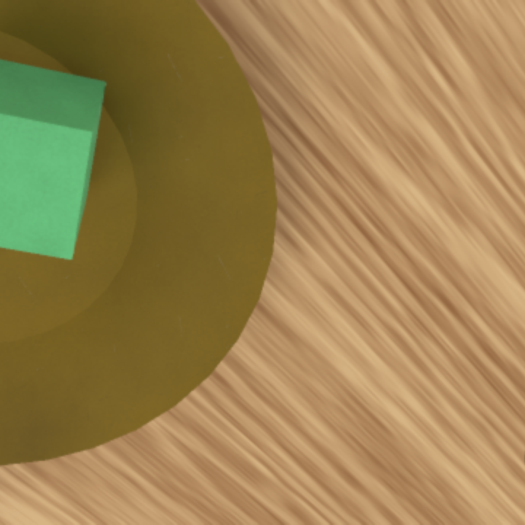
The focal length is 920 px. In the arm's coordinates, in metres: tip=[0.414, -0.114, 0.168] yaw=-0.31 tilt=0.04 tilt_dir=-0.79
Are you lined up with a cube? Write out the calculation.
Cube: pixel (13, 156)
Where the gripper would land: (235, 198)
Gap right in the picture ≈ -0.047 m
Gap up in the picture ≈ 0.024 m
Picture right, in the arm's axes = (cos(yaw), sin(yaw)) = (cos(-0.31), sin(-0.31)) = (0.952, -0.305)
Picture up, in the arm's axes = (-sin(yaw), cos(yaw)) = (0.305, 0.952)
Move = gap right × picture right + gap up × picture up = -0.047 × (0.952, -0.305) + 0.024 × (0.305, 0.952) = (-0.037, 0.037) m
Target = tip + move = (0.414, -0.114) + (-0.037, 0.037) = (0.377, -0.077) m
Distance to move = √((-0.037)² + 0.037²) = 0.052 m
Lined up (within 0.02 m)? 0.052 ≥ 0.02, so no
